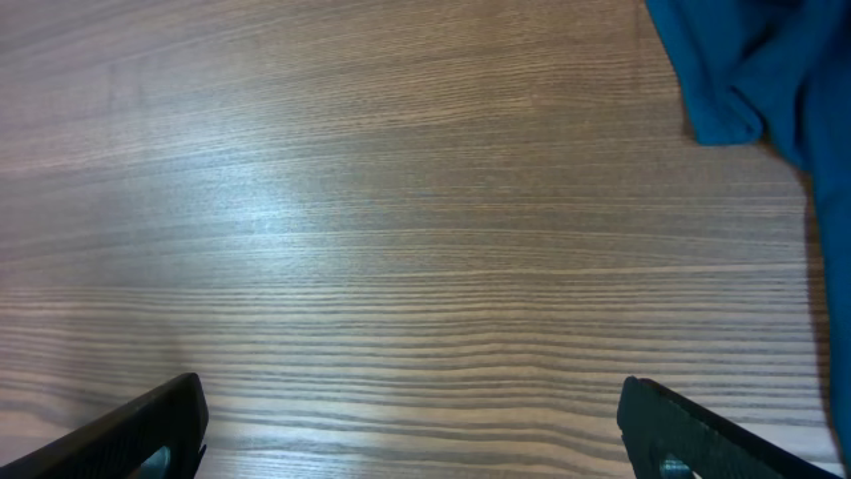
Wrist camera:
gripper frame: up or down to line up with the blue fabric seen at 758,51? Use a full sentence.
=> To aim directly at the blue fabric seen at 758,51, the end effector must shift, in its own frame, up.
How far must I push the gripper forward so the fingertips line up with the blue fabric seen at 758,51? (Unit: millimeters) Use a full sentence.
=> Depth-wise, along the approach, the blue fabric seen at 758,51 lies in front of the fingers by 221 mm.
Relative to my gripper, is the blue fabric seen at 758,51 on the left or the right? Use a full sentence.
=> In this image, the blue fabric seen at 758,51 sits on the gripper's right.
